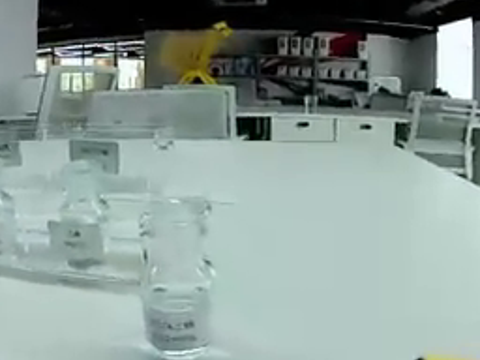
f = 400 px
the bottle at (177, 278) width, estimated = 3.9 cm.
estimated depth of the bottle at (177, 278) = 21.3 cm.
